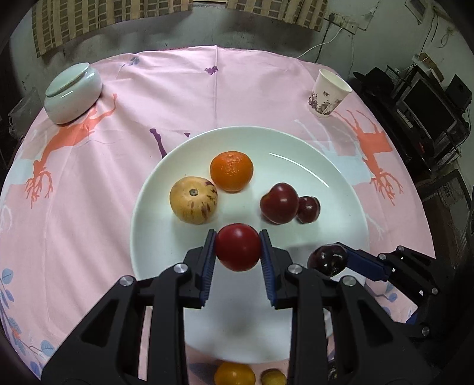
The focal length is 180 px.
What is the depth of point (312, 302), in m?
0.056
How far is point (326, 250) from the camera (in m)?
0.117
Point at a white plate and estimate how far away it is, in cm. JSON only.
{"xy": [237, 326], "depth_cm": 13.4}
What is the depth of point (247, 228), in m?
0.113
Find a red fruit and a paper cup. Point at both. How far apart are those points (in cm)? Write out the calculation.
Red fruit: at (278, 205), depth ≈ 16.8 cm
Paper cup: at (329, 91), depth ≈ 25.8 cm
Offset across the image ≈ 22.3 cm
Depth offset = 25.8 − 16.8 = 9.0 cm
Distance = √(offset across the image² + depth offset²) = √(22.3² + 9.0²) = 24.0 cm
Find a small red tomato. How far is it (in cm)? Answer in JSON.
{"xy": [237, 242], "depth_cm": 10.5}
